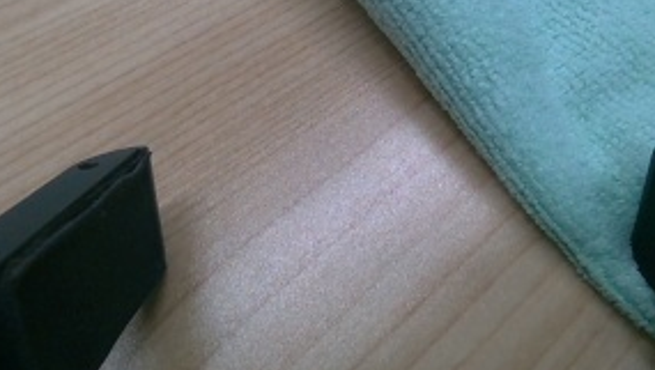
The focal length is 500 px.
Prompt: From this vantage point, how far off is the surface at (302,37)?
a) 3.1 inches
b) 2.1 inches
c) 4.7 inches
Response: c)

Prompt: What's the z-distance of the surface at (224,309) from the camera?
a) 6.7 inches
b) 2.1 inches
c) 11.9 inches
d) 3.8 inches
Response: d)

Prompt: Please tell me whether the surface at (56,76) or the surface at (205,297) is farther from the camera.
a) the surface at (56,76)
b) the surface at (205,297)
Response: a)

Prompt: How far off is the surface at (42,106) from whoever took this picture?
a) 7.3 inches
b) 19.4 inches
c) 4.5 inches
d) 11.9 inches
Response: c)

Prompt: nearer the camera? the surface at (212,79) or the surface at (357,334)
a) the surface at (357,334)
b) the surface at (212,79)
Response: a)

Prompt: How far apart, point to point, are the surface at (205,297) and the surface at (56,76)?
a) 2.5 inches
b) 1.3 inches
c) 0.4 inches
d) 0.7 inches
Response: a)

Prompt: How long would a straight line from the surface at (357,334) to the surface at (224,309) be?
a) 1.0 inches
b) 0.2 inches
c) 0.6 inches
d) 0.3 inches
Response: a)

